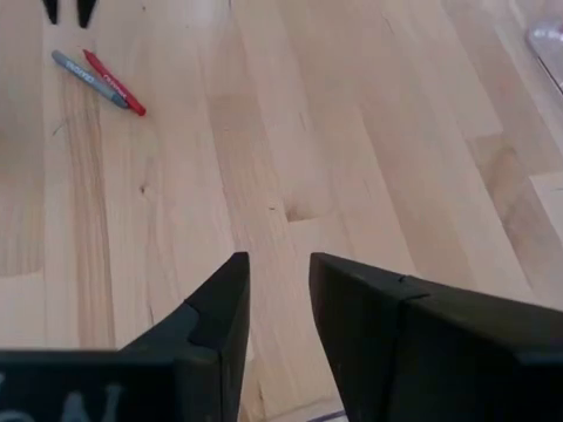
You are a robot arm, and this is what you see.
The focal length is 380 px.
* **estimated depth of point 156,151:** 31.8 cm
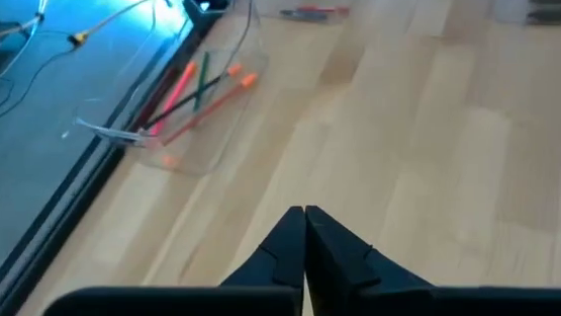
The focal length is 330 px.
* **estimated depth of point 464,245:** 30.8 cm
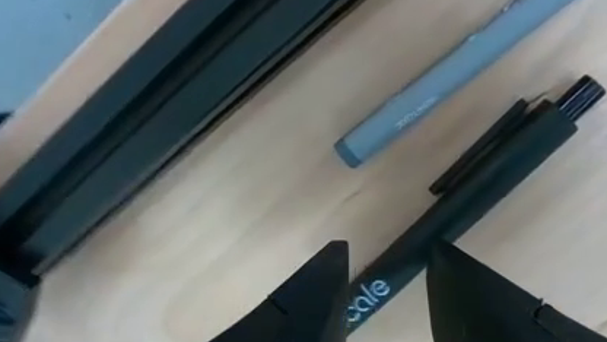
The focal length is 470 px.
* **estimated depth of point 25,222:** 11.9 cm
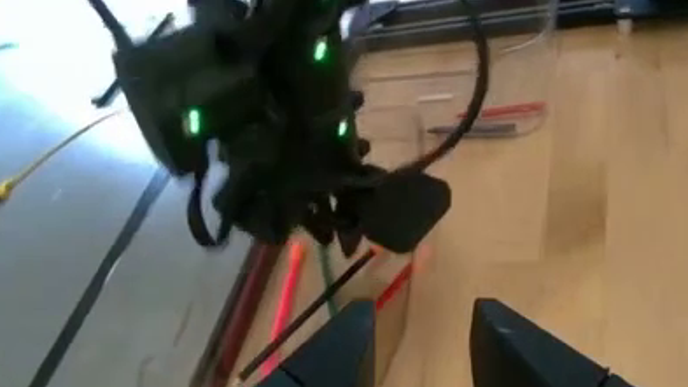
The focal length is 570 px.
* **estimated depth of point 144,268:** 195.9 cm
